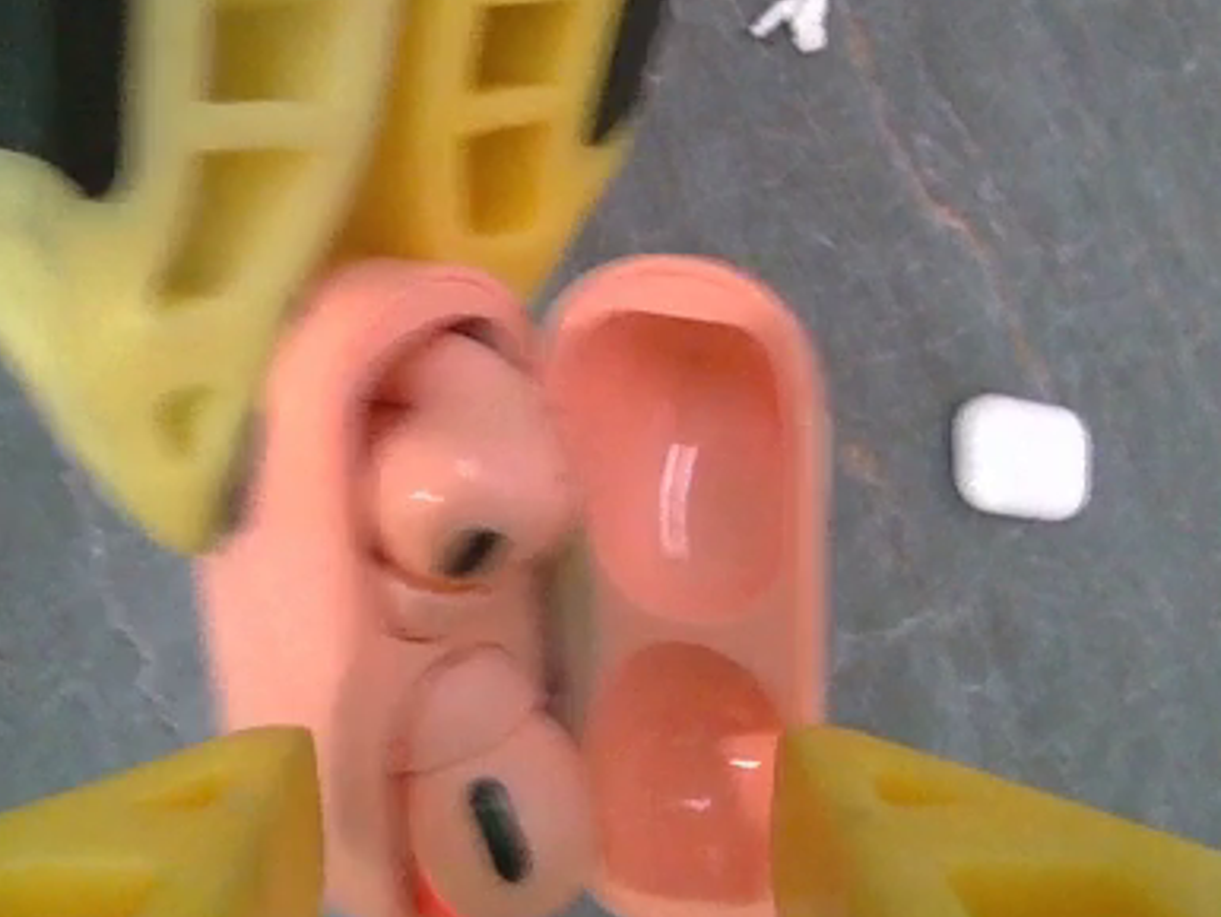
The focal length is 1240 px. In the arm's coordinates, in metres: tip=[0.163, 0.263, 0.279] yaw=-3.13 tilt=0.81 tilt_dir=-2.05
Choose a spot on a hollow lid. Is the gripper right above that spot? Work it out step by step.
Hollow lid: pixel (689, 617)
Spot straight below the gripper: (526, 780)
Offset right in the image ≈ 0.010 m
Offset up in the image ≈ 0.013 m
Image right, in the arm's axes = (cos(yaw), sin(yaw)) = (cos(-3.13), sin(-3.13)) = (-1.000, -0.012)
Image up, in the arm's axes = (-sin(yaw), cos(yaw)) = (0.012, -1.000)
Move = offset right × image right + offset up × image up = 0.010 × (-1.000, -0.012) + 0.013 × (0.012, -1.000) = (-0.010, -0.013) m
Goal = tip + move = (0.163, 0.263) + (-0.010, -0.013) = (0.153, 0.250) m
Length of the move = √((-0.010)² + (-0.013)²) = 0.016 m
Lined up (within 0.02 m)? 0.016 < 0.02, so yes
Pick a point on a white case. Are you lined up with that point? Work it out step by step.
White case: pixel (1019, 461)
Spot straight below the gripper: (526, 780)
Offset right in the image ≈ 0.318 m
Offset up in the image ≈ 0.070 m
Image right, in the arm's axes = (cos(yaw), sin(yaw)) = (cos(-3.13), sin(-3.13)) = (-1.000, -0.012)
Image up, in the arm's axes = (-sin(yaw), cos(yaw)) = (0.012, -1.000)
Move = offset right × image right + offset up × image up = 0.318 × (-1.000, -0.012) + 0.070 × (0.012, -1.000) = (-0.317, -0.074) m
Goal = tip + move = (0.163, 0.263) + (-0.317, -0.074) = (-0.154, 0.189) m
Length of the move = √((-0.317)² + (-0.074)²) = 0.326 m
Lined up (within 0.02 m)? 0.326 ≥ 0.02, so no
